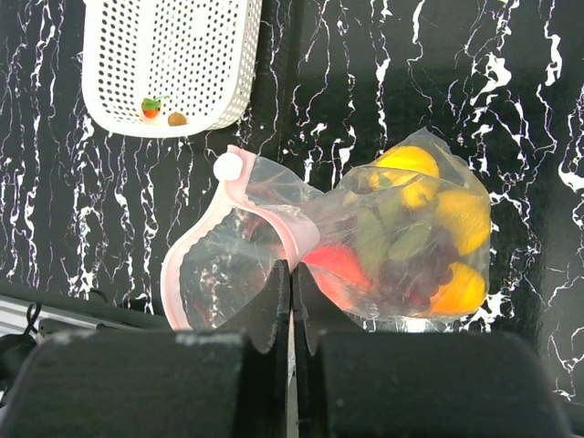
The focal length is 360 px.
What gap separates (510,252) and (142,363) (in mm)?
435

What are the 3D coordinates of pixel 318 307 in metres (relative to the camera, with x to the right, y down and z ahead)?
(0.006, 0.023, 0.095)

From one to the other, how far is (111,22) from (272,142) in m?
0.289

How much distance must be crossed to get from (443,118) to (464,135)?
3.1 cm

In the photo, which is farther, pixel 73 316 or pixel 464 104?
pixel 73 316

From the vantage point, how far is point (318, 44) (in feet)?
1.501

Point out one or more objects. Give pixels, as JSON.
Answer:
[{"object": "pink zipper", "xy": [274, 219]}, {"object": "heaped food", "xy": [411, 246]}]

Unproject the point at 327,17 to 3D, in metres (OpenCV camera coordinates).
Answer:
(0.040, -0.262, 0.453)

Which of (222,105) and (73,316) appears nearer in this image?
(222,105)

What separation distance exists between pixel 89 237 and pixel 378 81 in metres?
0.516

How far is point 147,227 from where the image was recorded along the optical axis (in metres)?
0.556

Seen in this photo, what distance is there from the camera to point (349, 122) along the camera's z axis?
0.446m

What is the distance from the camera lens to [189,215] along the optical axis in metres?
0.528

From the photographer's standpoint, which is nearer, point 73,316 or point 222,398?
point 222,398

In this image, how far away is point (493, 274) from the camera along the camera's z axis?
15.53 inches

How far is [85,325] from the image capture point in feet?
1.949

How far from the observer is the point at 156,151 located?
546 mm

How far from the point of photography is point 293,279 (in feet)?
0.421
